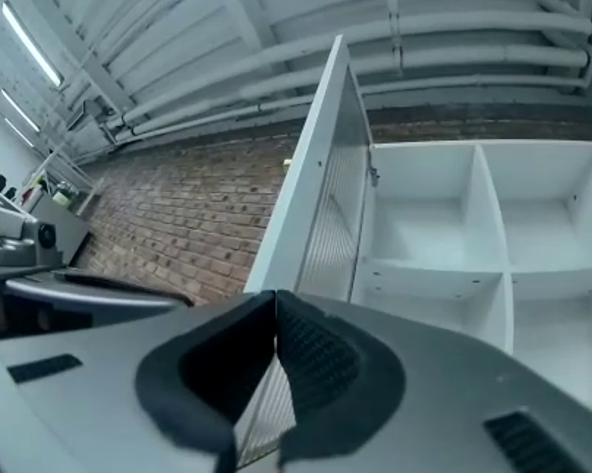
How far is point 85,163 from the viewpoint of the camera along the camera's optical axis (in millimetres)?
2780

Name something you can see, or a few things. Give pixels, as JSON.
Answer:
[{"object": "cabinet", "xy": [513, 240]}]

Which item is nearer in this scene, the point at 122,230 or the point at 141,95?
the point at 122,230

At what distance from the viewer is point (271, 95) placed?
1.090 meters

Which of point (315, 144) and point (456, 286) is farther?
point (456, 286)

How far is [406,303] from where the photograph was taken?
55.3 centimetres

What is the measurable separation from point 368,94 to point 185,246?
1.185m

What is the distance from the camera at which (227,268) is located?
2.859 ft

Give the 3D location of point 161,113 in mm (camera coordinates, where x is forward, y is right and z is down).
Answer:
(1490, -1149, -1013)

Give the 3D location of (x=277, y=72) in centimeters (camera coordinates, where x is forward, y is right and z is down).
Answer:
(110.6, -9.8, -99.0)

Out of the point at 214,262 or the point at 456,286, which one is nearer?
the point at 456,286

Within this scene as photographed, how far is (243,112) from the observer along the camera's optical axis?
1180 millimetres

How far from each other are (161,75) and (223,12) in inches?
35.77

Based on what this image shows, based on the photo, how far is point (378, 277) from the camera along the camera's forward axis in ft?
1.525

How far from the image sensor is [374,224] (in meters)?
0.662

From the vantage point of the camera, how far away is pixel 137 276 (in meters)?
1.022

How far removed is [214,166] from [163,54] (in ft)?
3.772

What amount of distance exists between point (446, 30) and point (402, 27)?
18.2 centimetres
